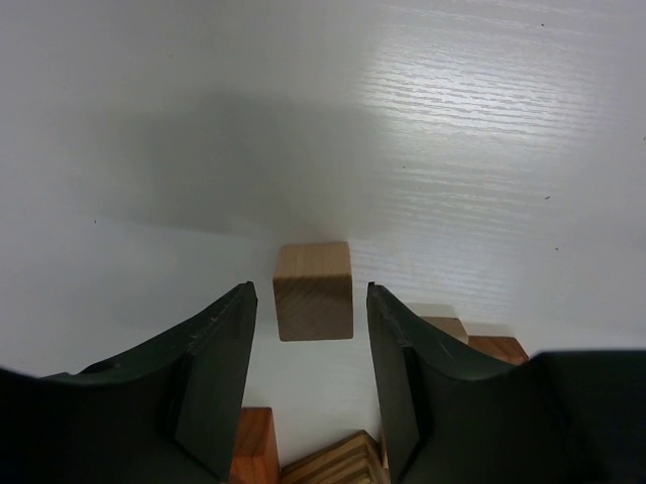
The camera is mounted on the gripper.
Q: how far are the fingertips from the light tan wooden block at (313,274) (centimetres)?
0.7
